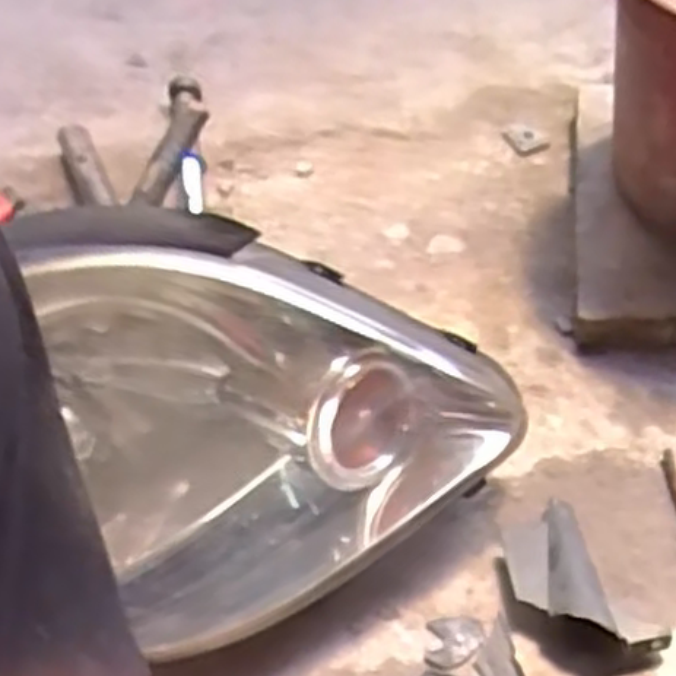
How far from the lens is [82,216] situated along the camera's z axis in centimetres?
60.6

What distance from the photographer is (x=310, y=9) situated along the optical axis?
3.271ft

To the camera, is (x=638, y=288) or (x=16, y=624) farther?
(x=638, y=288)

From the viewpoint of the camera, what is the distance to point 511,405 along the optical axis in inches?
25.34

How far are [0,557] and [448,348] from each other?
1.031 feet

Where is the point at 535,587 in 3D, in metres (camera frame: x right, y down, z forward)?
(0.129, 0.163, 0.633)

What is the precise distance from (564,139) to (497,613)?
1.621 feet

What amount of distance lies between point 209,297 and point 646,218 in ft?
1.272

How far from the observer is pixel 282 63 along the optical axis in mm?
986

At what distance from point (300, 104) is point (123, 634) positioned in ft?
1.930

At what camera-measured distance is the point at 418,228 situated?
89.1 centimetres

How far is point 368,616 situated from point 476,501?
119 mm

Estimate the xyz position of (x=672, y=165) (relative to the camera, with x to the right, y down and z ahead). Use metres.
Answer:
(0.253, -0.129, 0.759)

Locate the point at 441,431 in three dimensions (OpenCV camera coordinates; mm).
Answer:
(67, 61, 645)

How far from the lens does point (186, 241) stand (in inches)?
23.47

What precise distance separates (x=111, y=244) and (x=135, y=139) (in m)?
0.383

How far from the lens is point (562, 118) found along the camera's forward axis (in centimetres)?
95.9

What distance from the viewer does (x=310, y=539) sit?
641 mm

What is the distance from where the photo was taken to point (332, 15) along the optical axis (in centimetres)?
100.1
